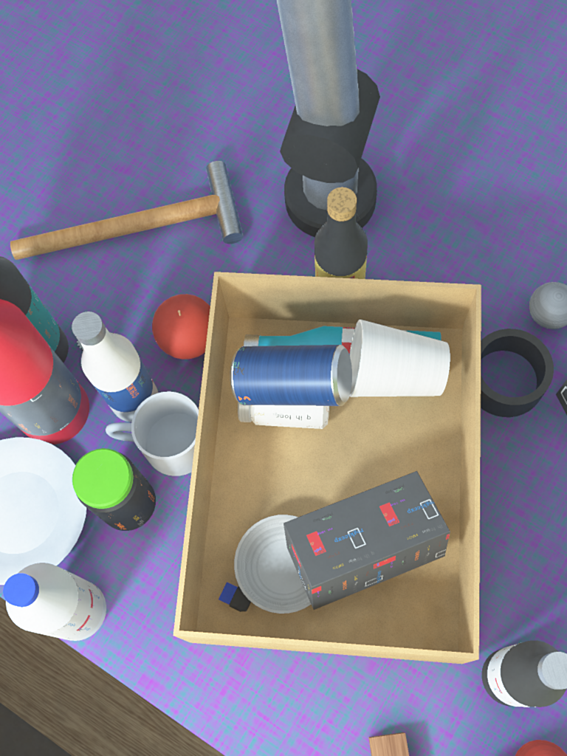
Q: The bowl @ x=269, y=568 is how far from the camera, in mm? Tell me briefly.
A: The bowl @ x=269, y=568 is at a depth of 1032 mm.
Q: Depth estimate for pixel x=223, y=326, please. (in mm) Use a full sentence.
A: From the viewpoint of this photo, pixel x=223, y=326 is 1095 mm away.
Q: Could you check if the plug @ x=235, y=597 is closer to the camera than 500 mm?
A: No.
Q: Is the gap between the camera and the can @ x=291, y=375 smaller than 2000 mm?
A: Yes.
Q: Estimate the distance from the camera to the bottle @ x=341, y=239. (in mm) Tell me briefly.
A: From the lens, the bottle @ x=341, y=239 is about 977 mm away.
